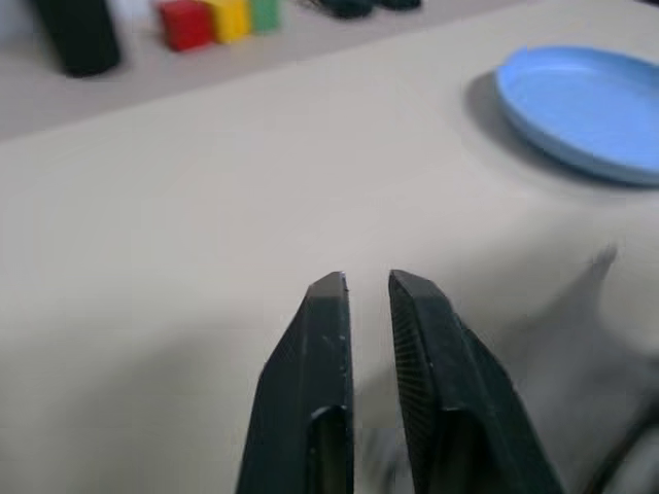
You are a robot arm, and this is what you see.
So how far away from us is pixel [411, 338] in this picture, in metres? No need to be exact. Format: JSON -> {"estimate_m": 0.07}
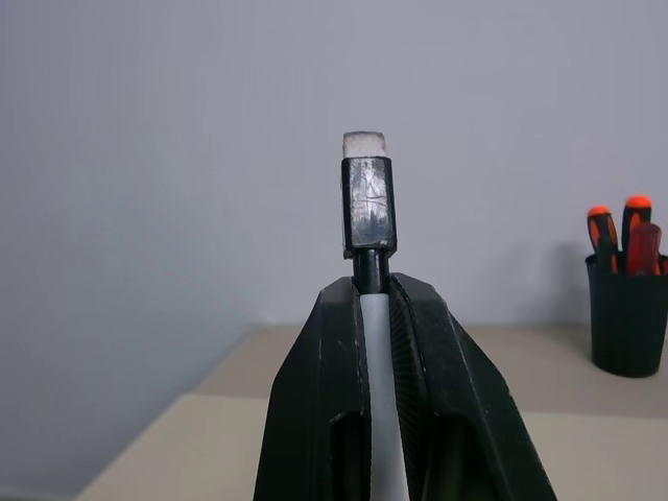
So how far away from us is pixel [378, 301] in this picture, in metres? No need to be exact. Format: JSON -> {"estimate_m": 0.10}
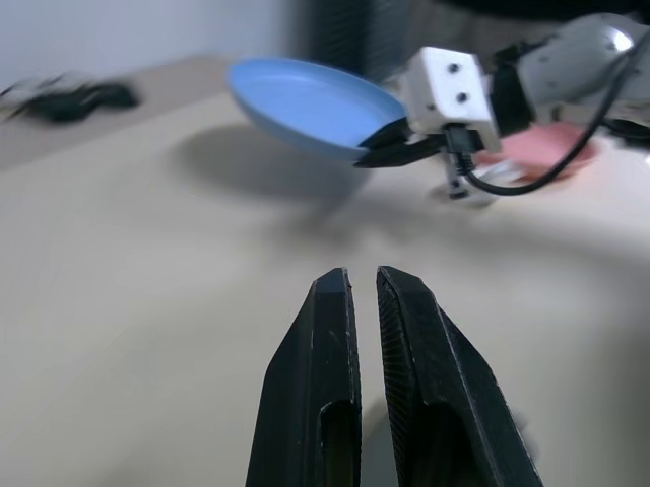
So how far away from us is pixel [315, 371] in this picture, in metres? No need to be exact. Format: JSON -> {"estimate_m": 0.06}
